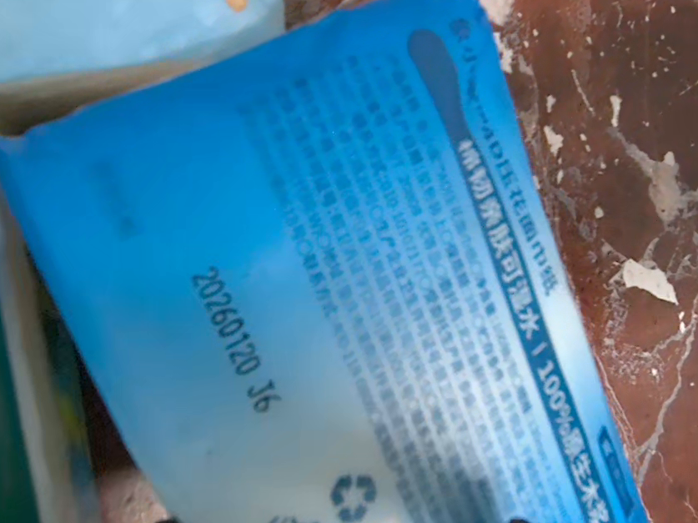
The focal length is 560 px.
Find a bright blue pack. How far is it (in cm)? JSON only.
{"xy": [283, 220], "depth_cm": 8.5}
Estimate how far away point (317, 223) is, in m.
0.087
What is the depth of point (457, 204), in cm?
9.4
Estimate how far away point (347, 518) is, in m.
0.089
